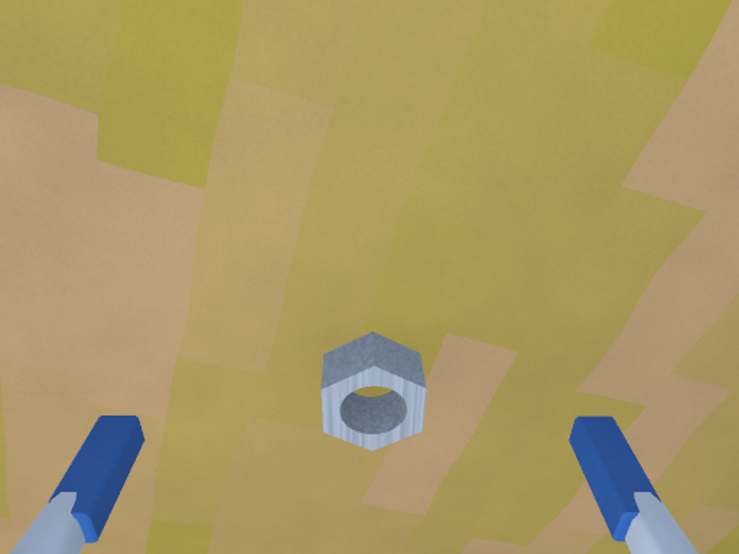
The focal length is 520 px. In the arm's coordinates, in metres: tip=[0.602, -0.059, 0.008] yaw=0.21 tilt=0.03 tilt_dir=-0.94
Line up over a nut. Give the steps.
Nut: pixel (378, 411)
Where the gripper would land: (357, 366)
Gap right in the picture ~ 0.006 m
Gap up in the picture ~ -0.010 m
Picture right, in the arm's axes = (cos(yaw), sin(yaw)) = (cos(0.21), sin(0.21)) = (0.978, 0.208)
Picture up, in the arm's axes = (-sin(yaw), cos(yaw)) = (-0.208, 0.978)
Move = gap right * picture right + gap up * picture up = 0.006 * (0.978, 0.208) + (-0.010) * (-0.208, 0.978) = (0.008, -0.009) m
Target = tip + move = (0.602, -0.059) + (0.008, -0.009) = (0.610, -0.068) m
Length of the move = sqrt(0.008**2 + (-0.009)**2) = 0.012 m
Already lined up (within 0.02 m)? 0.012 < 0.02, so yes
